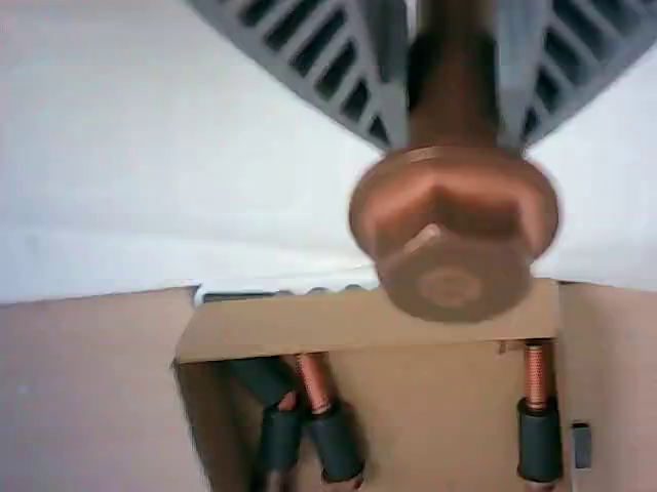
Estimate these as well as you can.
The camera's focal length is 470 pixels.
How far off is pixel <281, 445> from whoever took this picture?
Around 33.3 centimetres.

